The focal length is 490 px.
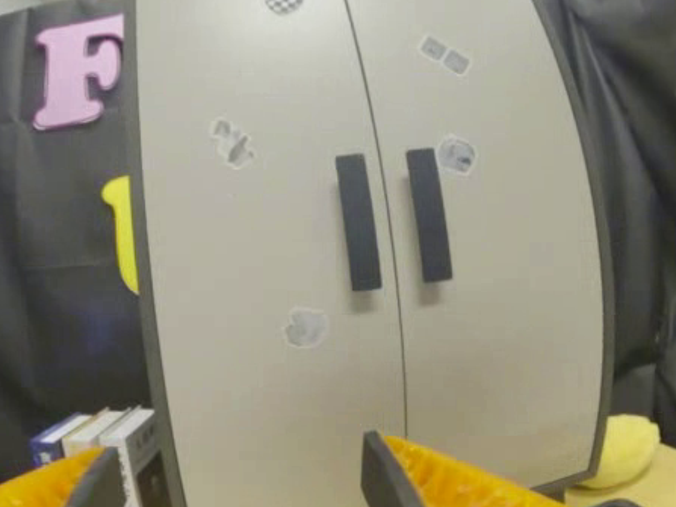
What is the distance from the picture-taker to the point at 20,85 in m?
0.938

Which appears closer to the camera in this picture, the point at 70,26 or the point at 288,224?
the point at 288,224

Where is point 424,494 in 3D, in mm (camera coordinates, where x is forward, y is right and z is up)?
(116, 27, -73)

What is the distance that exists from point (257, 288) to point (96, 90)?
0.844 metres

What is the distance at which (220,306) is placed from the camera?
1.620 ft

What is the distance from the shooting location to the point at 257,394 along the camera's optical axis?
19.61 inches

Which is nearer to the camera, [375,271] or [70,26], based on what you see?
[375,271]

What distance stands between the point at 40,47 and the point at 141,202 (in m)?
0.879

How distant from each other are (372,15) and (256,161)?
24.6 centimetres

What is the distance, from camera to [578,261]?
47.5cm

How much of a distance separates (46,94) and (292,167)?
0.867 m

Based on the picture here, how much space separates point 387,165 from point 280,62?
0.585 ft

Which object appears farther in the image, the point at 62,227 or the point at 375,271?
the point at 62,227

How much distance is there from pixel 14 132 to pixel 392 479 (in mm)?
1192

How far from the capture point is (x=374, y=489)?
13.9cm

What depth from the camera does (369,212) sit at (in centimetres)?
47.2

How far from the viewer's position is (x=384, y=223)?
19.68 inches

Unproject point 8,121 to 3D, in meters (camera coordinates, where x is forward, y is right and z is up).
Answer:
(0.930, -0.787, 0.357)

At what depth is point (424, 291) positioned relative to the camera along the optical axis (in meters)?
0.497

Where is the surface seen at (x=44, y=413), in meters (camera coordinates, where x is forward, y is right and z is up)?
(0.929, -0.659, -0.452)

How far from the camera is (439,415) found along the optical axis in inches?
19.19
